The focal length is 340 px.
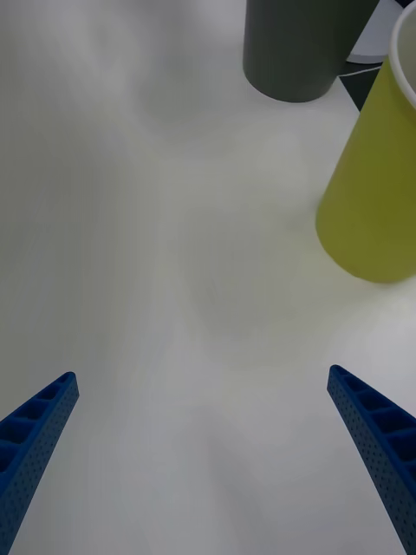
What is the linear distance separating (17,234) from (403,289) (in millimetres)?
488

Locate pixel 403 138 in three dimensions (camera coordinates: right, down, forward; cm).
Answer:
(15.4, -11.0, 26.1)

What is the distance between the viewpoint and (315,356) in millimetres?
394

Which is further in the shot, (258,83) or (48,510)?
(258,83)

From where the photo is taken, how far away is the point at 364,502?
0.340 meters

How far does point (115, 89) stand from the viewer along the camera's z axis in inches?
20.99

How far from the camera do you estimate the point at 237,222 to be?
45.7cm

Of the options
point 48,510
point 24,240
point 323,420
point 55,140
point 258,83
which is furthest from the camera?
point 258,83

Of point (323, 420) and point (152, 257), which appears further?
point (152, 257)

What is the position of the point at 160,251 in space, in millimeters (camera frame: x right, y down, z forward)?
(-55, -36, 429)

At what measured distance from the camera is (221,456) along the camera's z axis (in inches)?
13.61

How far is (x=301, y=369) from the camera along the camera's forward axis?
0.387 m

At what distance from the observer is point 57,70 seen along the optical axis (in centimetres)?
53.7

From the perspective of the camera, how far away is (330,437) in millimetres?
361

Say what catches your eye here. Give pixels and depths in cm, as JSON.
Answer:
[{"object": "green bin", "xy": [373, 209], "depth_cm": 33.4}, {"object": "gray bin", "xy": [294, 52], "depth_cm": 46.9}]

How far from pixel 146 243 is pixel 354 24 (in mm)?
391

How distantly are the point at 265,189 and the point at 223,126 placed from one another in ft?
0.426

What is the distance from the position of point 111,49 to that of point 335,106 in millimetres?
388
